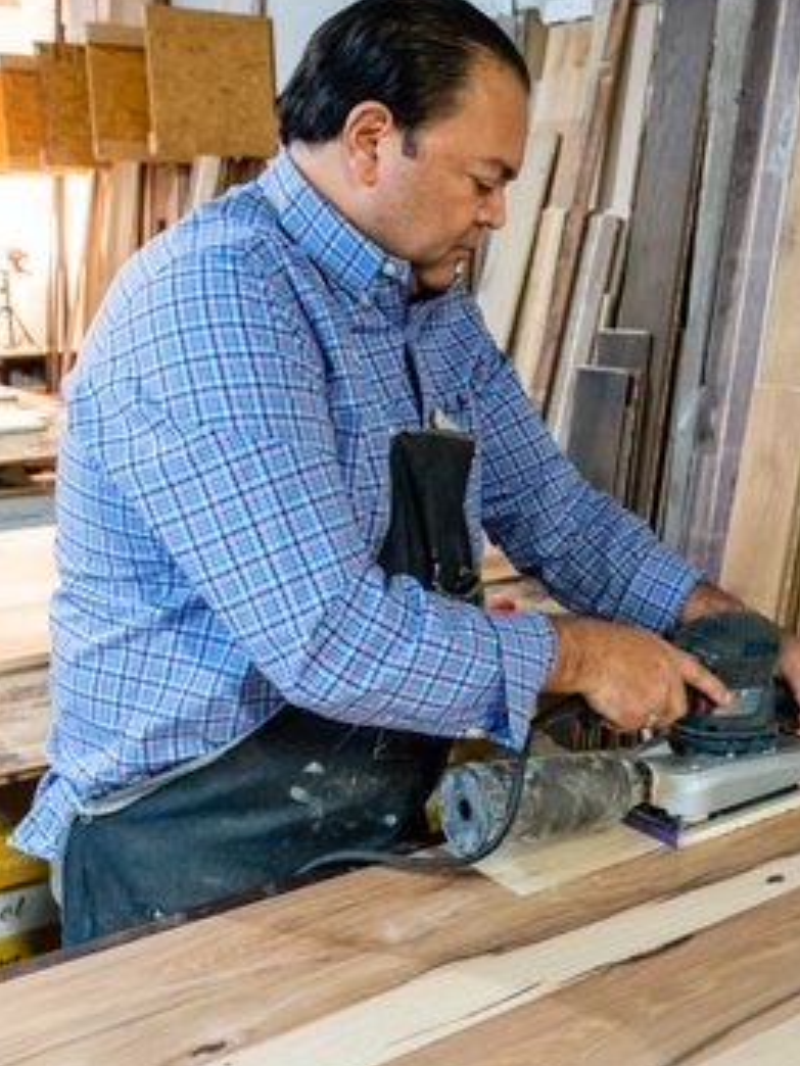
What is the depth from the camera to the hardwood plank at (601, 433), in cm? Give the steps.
Opposite edges: (612, 366), (598, 490)
Real size across the view: about 32.2 cm
Apparent size = sqrt((612 - 598)^2 + (490 - 366)^2) = 125 px
Focal length: about 1360 px
Distance from the camera = focal length * real size / apparent size = 1360 * 32.2 / 125 = 350.3 cm
